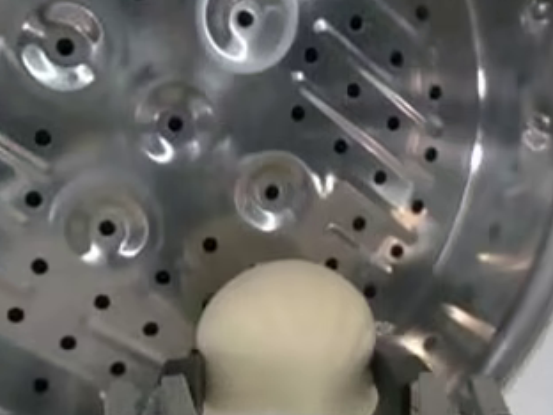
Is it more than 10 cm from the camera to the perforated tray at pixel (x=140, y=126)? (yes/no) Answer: Yes
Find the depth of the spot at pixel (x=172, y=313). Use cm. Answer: 25.5 cm
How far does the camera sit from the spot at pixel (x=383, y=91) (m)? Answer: 0.263 m
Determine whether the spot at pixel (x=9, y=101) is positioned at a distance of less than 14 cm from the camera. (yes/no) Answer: No
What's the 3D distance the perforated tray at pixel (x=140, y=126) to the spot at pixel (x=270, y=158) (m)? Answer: 0.056 m
